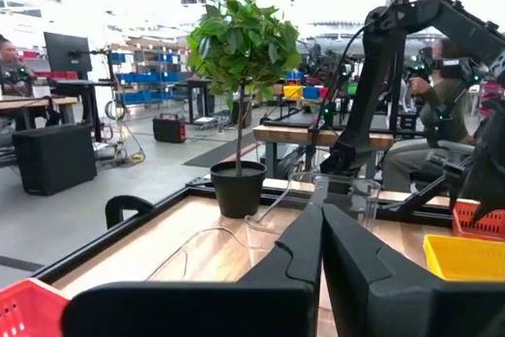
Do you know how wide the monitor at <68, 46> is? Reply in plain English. I'd put it at 537 mm.
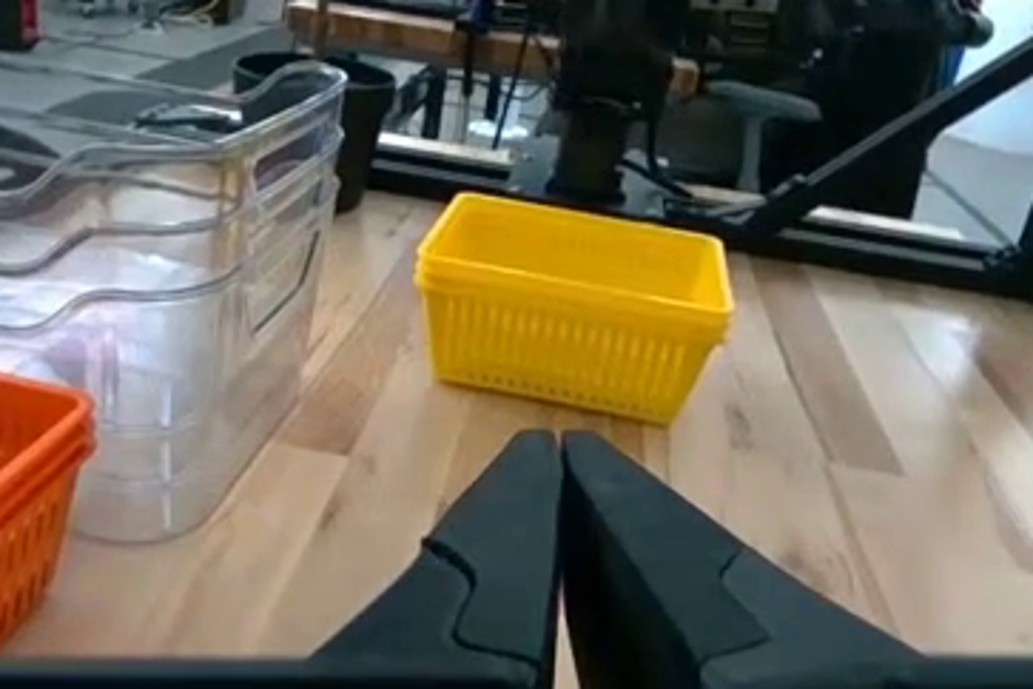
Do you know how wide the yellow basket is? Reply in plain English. I'd put it at 153 mm.
